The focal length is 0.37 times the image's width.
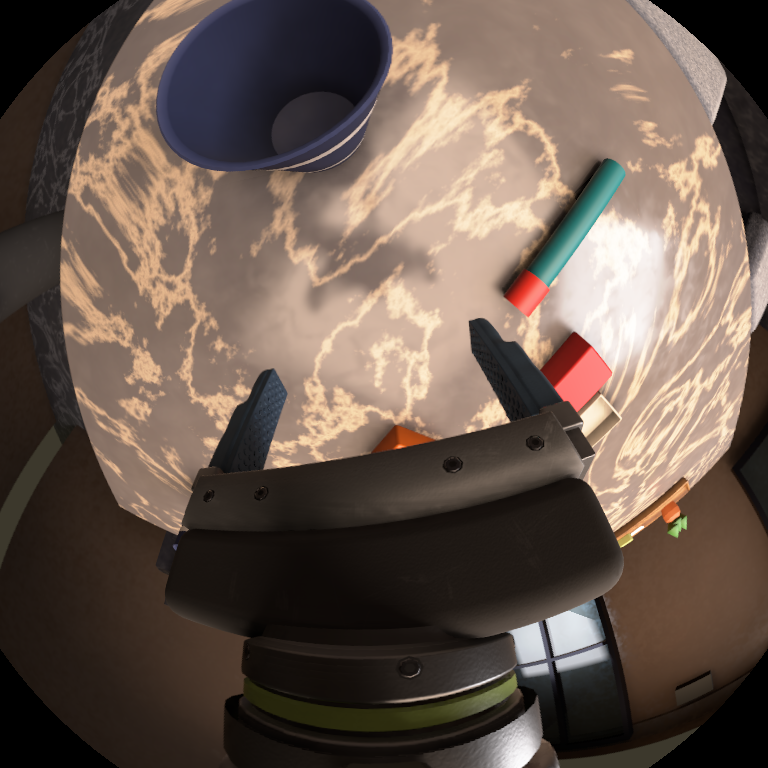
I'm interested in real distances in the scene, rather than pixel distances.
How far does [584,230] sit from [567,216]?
1.7cm

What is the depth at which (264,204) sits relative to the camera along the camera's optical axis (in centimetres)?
15.4

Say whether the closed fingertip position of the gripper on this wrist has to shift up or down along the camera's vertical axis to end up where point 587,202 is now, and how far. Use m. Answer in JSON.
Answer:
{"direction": "up", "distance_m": 0.120}

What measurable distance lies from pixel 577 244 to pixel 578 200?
0.04 m

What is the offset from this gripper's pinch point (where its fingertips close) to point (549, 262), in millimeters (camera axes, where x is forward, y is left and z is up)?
(13, -127, 74)

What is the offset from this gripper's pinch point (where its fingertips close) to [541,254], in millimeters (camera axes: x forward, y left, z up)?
(17, -124, 82)

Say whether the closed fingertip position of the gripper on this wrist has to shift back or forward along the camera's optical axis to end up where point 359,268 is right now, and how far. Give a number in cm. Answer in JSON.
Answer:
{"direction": "forward", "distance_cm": 3.5}

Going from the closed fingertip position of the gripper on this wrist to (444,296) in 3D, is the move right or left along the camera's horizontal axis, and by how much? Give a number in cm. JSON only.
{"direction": "right", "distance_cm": 5.3}

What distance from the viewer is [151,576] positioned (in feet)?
3.31

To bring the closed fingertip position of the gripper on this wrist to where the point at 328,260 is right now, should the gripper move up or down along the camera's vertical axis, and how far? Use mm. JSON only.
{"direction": "up", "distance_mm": 74}

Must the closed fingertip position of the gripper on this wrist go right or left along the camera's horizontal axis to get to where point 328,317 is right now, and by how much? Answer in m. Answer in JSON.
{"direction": "left", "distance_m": 0.036}

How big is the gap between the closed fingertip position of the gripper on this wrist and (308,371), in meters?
0.10

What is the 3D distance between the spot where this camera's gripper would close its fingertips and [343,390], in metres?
0.11

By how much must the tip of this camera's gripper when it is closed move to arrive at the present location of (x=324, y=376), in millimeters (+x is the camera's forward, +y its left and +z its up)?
(89, 45, -8)

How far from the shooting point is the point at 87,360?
0.21 meters

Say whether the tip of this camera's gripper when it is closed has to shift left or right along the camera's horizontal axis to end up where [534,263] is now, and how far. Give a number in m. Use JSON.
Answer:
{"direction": "right", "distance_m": 0.119}

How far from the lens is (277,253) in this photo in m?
0.18

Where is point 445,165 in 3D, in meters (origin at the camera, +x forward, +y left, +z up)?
(0.145, -0.041, 0.146)

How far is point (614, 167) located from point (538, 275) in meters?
0.12

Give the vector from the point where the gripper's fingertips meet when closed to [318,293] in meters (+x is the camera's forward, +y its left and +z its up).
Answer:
(0.045, 0.042, 0.053)
